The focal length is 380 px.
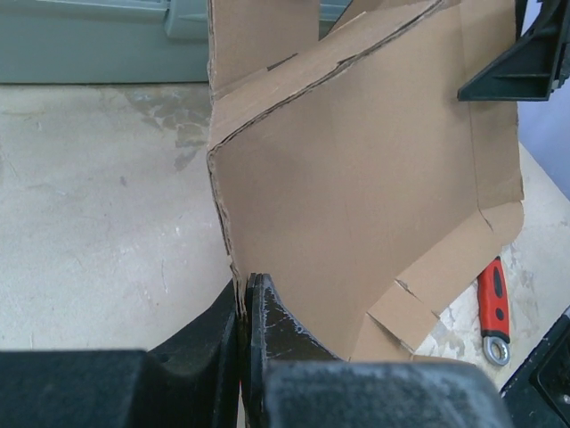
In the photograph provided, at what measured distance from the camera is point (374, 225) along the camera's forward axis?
0.363m

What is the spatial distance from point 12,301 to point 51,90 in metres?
0.209

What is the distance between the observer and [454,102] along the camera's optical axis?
1.348ft

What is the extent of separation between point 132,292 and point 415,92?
0.314 metres

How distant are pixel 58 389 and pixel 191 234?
334 millimetres

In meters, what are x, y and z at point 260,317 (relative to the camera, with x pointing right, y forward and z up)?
(-0.006, 0.098, -0.027)

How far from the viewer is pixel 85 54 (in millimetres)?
344

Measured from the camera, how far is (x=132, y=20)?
12.78 inches

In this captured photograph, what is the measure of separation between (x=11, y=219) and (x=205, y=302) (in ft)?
0.566

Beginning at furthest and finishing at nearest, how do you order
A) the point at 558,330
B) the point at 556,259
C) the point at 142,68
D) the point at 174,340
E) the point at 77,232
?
the point at 556,259, the point at 558,330, the point at 142,68, the point at 77,232, the point at 174,340

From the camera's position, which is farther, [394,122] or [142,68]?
[142,68]

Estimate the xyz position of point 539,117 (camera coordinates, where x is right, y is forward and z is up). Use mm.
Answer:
(447, 682, 170)

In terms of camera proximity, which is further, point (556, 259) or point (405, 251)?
point (556, 259)

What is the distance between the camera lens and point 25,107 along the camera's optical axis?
350 millimetres

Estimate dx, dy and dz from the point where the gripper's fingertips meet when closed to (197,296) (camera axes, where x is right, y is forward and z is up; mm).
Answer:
(-65, 185, -47)

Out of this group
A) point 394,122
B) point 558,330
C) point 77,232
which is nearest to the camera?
point 77,232

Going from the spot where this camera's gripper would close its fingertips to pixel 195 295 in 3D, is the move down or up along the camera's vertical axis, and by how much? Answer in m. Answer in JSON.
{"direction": "down", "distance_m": 0.046}

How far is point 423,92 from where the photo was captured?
37.6 cm

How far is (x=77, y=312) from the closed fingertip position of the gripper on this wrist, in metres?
0.213

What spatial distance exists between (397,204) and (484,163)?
15.8 cm

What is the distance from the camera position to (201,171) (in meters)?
0.392

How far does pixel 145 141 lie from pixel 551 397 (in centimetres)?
51.8

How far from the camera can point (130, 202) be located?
0.348m

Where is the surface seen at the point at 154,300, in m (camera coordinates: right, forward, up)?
(-0.110, 0.318, -0.072)

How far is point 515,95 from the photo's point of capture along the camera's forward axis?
1.268 feet

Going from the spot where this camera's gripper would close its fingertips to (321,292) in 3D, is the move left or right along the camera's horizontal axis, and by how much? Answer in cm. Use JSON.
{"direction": "right", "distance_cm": 4.1}

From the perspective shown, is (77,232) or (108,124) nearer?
(77,232)
